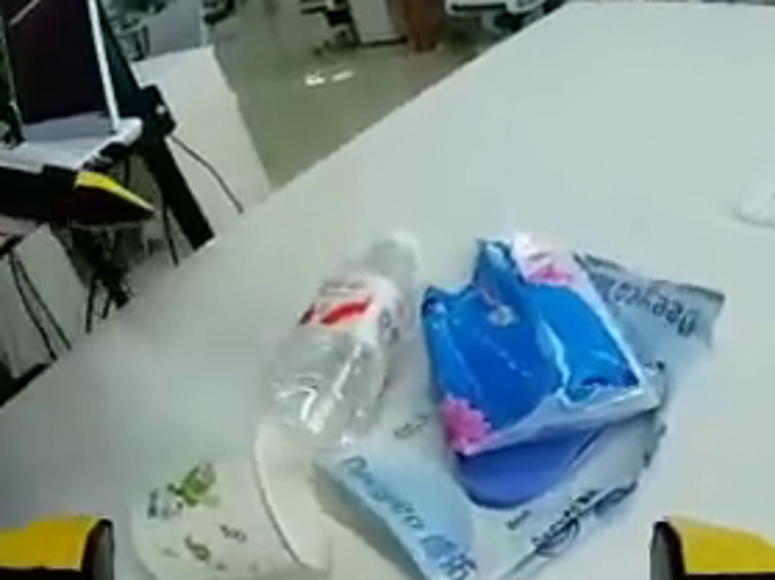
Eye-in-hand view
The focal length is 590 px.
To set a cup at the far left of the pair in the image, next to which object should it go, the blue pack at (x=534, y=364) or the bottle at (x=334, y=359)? The bottle.
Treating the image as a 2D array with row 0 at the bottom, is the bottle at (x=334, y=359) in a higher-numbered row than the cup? Yes.
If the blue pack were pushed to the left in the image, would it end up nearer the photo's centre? Yes.
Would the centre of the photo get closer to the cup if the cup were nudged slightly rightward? Yes.
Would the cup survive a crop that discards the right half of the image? Yes.
